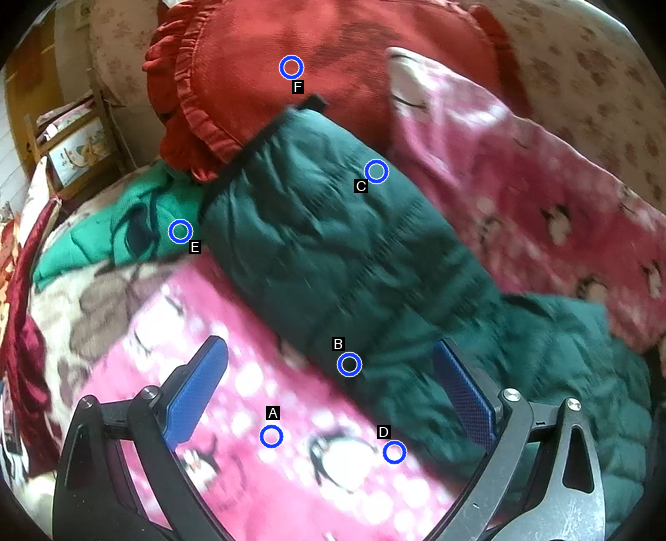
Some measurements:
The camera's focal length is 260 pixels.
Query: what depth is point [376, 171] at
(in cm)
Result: 14.9 centimetres
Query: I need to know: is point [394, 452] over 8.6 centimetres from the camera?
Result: yep
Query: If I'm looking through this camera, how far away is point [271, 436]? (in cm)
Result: 16.2 centimetres
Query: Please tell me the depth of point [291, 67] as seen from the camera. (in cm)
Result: 15.2 centimetres
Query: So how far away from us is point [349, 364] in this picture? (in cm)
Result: 17.5 centimetres
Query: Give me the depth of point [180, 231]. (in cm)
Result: 18.3 centimetres
